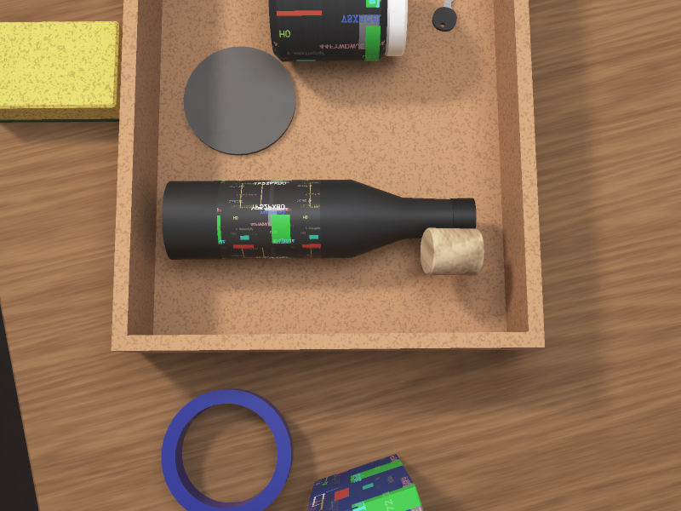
Can you tell how far the coaster at pixel (239,100) is from the camera?
Options: 24.5 in | 12.0 in | 5.8 in
Answer: 24.5 in
Not the pixel distance, the real one: how far is the cylinder at pixel (452,251) from the coaster at pixel (239,100)?
Options: 8.7 in | 5.2 in | 3.1 in | 1.9 in
Answer: 8.7 in
How far is the key at pixel (444,17) from where the picture was taken?
Options: 12.8 in | 24.9 in
Answer: 24.9 in
How far off is the cylinder at pixel (452,251) from whoever took this picture?
Options: 9.2 in | 21.3 in | 14.0 in | 32.4 in
Answer: 21.3 in
